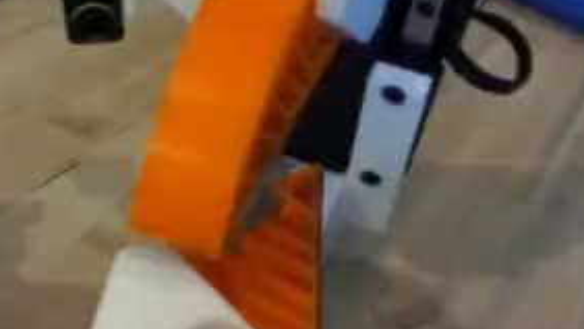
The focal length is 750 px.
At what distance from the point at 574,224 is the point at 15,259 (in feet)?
1.02

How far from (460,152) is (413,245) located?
0.326 feet

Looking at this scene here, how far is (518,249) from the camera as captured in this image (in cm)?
42.0

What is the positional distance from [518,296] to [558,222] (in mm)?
72

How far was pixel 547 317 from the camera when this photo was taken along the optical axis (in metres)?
0.38

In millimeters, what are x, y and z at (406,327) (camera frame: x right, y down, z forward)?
(56, 80, 367)

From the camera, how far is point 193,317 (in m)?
0.11

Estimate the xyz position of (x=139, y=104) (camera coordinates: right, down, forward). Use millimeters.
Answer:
(-98, -39, 487)

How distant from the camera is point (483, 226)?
0.43 m

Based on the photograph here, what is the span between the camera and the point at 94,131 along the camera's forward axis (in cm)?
46.1

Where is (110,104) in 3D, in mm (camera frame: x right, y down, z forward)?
(-116, -38, 484)

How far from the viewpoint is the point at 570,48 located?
0.62 metres

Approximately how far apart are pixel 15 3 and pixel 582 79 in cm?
43.8

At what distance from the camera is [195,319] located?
4.34 inches

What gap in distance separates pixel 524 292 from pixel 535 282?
0.01 meters

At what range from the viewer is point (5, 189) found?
1.354 ft

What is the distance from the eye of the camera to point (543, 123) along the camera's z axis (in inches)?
20.68
